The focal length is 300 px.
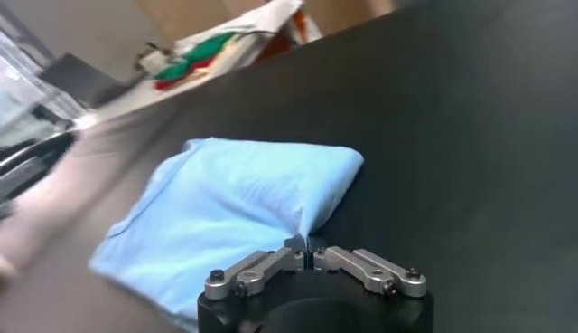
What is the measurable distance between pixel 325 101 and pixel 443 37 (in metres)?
0.144

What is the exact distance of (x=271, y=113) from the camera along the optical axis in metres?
0.438

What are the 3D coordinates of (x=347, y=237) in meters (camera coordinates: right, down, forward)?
(0.040, 0.047, 0.212)

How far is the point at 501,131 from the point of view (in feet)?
0.652

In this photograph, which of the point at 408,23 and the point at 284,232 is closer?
the point at 284,232

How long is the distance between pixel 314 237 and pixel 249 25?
0.894 metres

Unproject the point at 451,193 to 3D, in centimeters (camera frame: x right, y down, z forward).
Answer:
(10.2, 1.4, 18.9)

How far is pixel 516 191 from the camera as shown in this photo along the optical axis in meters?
0.166

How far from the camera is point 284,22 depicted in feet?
2.988

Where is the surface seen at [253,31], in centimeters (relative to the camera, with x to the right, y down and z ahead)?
(-11.4, -42.8, 90.5)

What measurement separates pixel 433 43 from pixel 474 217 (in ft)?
0.749

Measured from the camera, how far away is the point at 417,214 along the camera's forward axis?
0.192 m

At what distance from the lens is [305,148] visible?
29.3 centimetres

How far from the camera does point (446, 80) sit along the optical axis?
26.7 centimetres

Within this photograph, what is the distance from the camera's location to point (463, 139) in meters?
0.212

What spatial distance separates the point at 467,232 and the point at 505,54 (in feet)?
0.568

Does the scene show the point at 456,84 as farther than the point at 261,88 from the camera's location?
No

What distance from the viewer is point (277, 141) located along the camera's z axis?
36.6cm

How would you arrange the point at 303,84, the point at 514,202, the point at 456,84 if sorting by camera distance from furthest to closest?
the point at 303,84
the point at 456,84
the point at 514,202

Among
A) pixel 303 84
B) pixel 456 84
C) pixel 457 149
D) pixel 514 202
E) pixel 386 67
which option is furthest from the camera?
pixel 303 84

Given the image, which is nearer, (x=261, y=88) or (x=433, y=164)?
(x=433, y=164)

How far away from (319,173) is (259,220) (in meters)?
0.066

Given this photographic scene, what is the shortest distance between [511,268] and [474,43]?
0.227 metres
